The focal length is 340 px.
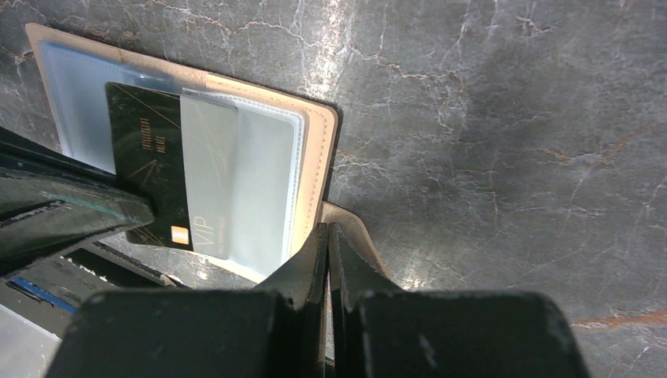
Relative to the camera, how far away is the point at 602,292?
123mm

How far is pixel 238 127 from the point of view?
0.143 metres

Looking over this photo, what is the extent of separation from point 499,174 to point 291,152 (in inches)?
3.10

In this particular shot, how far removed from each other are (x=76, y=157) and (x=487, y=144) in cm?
21.1

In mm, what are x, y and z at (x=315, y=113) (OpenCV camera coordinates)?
(-6, -29, 129)

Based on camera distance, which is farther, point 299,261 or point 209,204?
point 209,204

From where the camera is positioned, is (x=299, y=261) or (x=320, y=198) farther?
(x=320, y=198)

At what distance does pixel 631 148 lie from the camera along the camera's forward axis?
0.334ft

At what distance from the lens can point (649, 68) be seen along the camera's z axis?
0.304 ft

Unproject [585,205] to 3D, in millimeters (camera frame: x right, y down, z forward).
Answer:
(85, 5, 113)

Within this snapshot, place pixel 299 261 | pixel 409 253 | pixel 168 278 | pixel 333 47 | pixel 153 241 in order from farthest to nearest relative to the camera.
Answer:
1. pixel 168 278
2. pixel 153 241
3. pixel 409 253
4. pixel 333 47
5. pixel 299 261

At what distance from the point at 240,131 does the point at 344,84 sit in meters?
0.049

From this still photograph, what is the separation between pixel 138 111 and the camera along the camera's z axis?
14.1cm

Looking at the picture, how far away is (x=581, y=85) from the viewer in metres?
0.099

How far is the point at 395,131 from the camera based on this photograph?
125mm

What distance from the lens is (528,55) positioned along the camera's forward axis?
0.331 feet

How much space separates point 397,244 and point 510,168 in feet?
0.176
